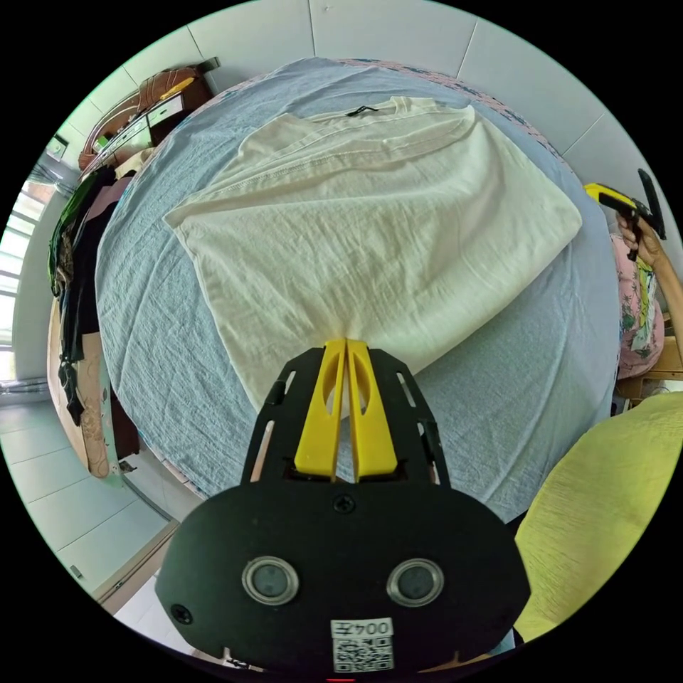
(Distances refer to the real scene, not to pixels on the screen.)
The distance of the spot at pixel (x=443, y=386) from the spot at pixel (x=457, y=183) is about 12.9 inches.
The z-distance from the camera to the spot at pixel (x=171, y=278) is 9.8 inches.
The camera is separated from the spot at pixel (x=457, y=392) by 9.5 inches.
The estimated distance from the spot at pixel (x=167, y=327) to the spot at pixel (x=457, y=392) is 17.6 inches.
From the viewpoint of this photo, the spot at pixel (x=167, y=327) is 9.8 inches away.
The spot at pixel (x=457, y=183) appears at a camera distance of 9.1 inches.
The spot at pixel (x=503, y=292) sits 9.0 inches from the camera.
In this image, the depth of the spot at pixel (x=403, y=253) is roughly 9.4 inches.
